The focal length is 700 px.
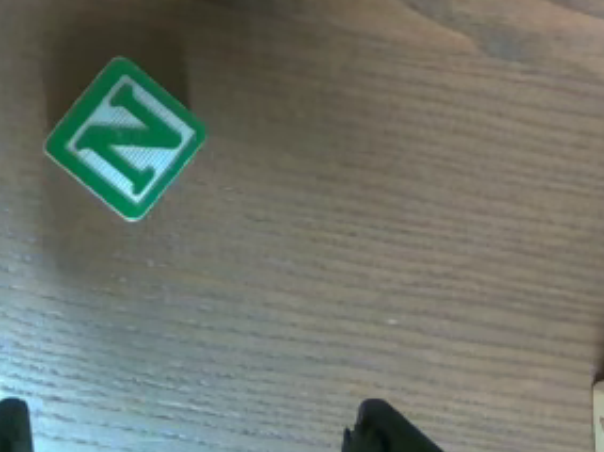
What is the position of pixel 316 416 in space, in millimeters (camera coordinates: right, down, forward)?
(3, 56, 208)

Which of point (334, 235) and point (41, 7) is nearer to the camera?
point (41, 7)

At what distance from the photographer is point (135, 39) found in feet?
0.61

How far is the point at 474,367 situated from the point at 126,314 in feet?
0.35

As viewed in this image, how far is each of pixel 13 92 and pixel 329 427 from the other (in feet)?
0.43

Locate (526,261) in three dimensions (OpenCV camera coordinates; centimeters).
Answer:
(6.6, 1.0, 22.4)

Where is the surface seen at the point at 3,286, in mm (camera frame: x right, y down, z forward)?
(-82, 17, 180)

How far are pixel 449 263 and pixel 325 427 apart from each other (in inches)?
2.40

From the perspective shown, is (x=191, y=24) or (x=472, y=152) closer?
(x=191, y=24)

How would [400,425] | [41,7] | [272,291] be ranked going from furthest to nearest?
[272,291] → [41,7] → [400,425]

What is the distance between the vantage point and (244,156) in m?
0.20

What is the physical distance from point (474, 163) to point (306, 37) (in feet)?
0.21

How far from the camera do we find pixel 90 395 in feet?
0.62

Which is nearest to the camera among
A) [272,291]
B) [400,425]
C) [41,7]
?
[400,425]

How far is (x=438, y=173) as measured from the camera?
215mm

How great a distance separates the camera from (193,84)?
0.631 feet

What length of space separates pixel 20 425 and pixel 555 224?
18.3cm

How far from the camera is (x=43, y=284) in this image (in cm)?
18.3

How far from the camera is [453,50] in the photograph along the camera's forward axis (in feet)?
0.70

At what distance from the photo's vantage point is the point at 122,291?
0.623 ft

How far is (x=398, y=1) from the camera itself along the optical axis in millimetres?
208
